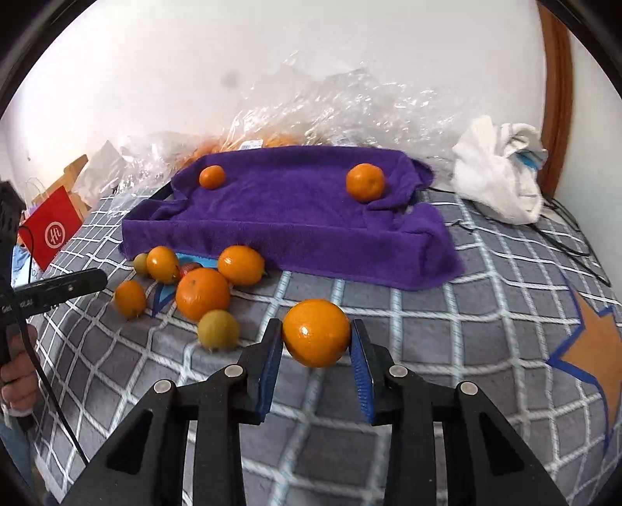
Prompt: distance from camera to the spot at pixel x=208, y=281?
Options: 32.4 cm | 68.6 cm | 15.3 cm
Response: 15.3 cm

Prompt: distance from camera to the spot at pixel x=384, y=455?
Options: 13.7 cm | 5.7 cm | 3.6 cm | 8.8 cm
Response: 8.8 cm

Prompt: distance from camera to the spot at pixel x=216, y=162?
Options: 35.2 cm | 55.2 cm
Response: 35.2 cm

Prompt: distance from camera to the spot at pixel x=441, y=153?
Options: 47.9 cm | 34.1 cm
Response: 34.1 cm

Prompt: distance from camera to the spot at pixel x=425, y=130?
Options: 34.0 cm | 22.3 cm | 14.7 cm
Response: 34.0 cm

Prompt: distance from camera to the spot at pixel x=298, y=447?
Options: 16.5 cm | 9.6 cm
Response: 9.6 cm

